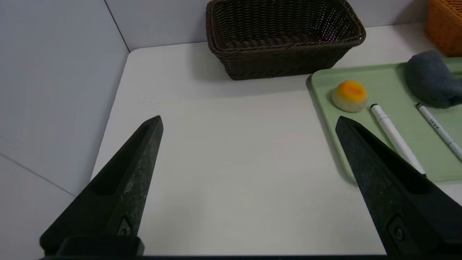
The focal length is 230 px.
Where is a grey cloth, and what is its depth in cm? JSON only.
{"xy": [434, 84], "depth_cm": 41.5}
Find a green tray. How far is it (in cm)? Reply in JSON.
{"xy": [380, 78], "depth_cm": 47.4}
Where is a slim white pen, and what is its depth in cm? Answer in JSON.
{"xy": [426, 113], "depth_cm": 41.1}
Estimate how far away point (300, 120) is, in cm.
43.2
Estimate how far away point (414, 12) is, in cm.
57.8
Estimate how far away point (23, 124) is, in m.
0.295
